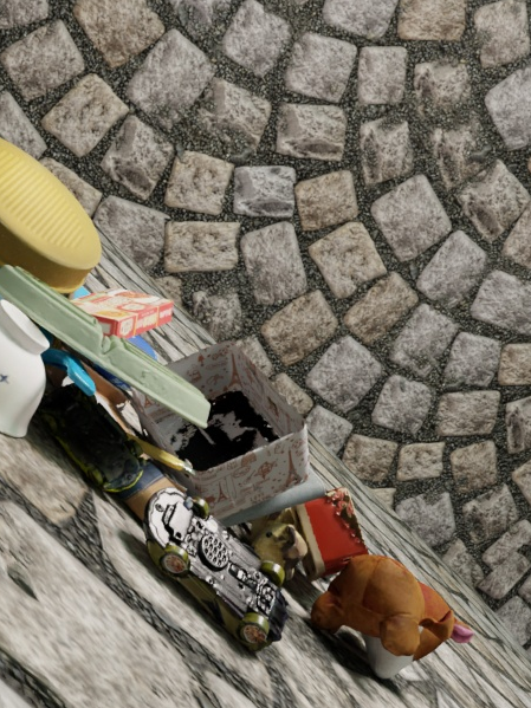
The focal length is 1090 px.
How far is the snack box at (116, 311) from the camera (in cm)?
115.8
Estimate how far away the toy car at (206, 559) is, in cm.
85.4
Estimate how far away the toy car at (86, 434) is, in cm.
89.1
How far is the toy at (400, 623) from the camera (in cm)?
116.4
